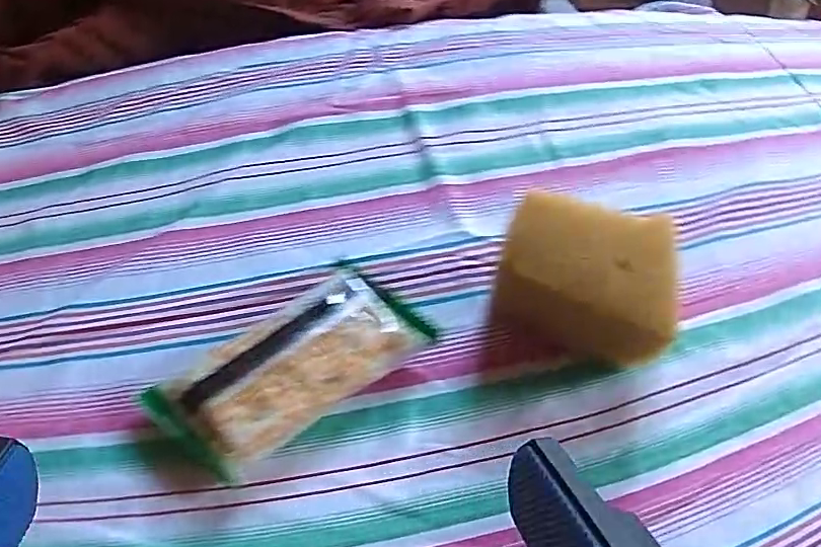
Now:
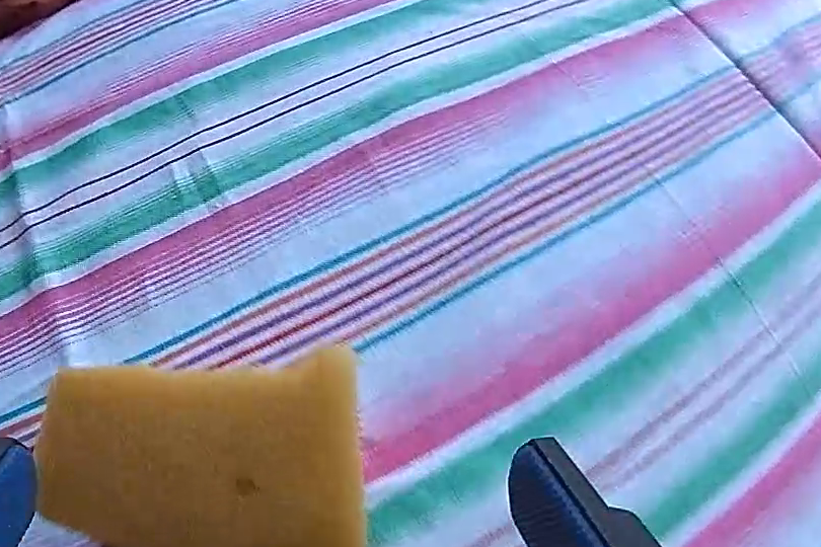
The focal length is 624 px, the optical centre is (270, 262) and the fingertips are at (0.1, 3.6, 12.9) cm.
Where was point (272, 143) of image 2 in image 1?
[591, 139]
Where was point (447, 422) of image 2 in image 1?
[696, 306]
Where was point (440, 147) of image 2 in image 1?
[689, 166]
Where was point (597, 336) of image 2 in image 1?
[773, 286]
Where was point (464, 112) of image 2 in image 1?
[703, 151]
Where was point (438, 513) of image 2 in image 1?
[692, 350]
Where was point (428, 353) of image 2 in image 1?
[685, 269]
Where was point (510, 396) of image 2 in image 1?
[728, 303]
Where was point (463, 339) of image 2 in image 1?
[702, 268]
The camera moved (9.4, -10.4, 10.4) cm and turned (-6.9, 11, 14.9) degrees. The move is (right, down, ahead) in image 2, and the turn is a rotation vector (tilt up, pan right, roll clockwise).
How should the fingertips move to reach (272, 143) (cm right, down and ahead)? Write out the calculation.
Match in image 1: (591, 139)
Lens distortion: too large to triangulate
Depth ~ 23.8 cm
Right of the camera = (x - centre x) * depth / focal length = (272 - 270) * 23.8 / 624 = 0.1 cm
Down from the camera = (y - centre y) * depth / focal length = (143 - 262) * 23.8 / 624 = -4.5 cm
From the fingertips = (right, down, depth) - fingertips = (0.1, -4.5, 23.8) - (0.1, 3.6, 12.9) = (0.0, -8.1, 10.9) cm
Is that point where the fingertips would close? no
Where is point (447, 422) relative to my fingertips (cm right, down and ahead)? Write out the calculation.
Match in image 1: (696, 306)
Lens distortion: too large to triangulate
Depth ~ 17.7 cm
Right of the camera ~ 5.3 cm
Down from the camera ~ 4.8 cm
From the fingertips = (right, down, depth) - fingertips = (5.3, 4.8, 17.7) - (0.1, 3.6, 12.9) = (5.2, 1.2, 4.8) cm
Is that point where the fingertips would close? no
